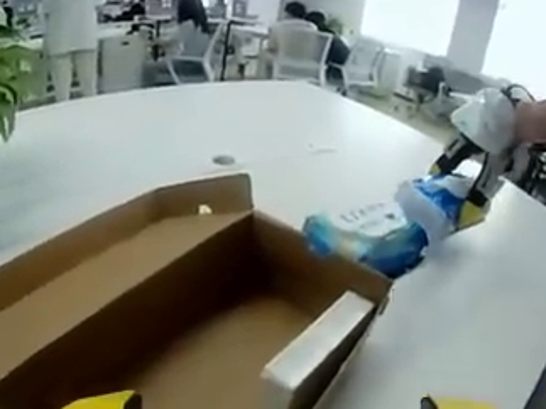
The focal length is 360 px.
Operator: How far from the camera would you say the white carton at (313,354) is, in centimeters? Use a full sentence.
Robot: The distance from the camera to the white carton at (313,354) is 24.5 centimeters.
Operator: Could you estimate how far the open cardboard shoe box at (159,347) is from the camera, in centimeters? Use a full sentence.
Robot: From the viewpoint of this photo, the open cardboard shoe box at (159,347) is 29.3 centimeters away.
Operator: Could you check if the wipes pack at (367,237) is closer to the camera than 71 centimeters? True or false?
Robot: True.
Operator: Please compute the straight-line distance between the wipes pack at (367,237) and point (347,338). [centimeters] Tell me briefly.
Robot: Straight-line distance, the wipes pack at (367,237) to point (347,338): 14.8 centimeters.
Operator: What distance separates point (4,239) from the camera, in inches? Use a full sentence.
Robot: In camera coordinates, point (4,239) has a depth of 15.2 inches.
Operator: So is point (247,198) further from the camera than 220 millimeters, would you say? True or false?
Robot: True.
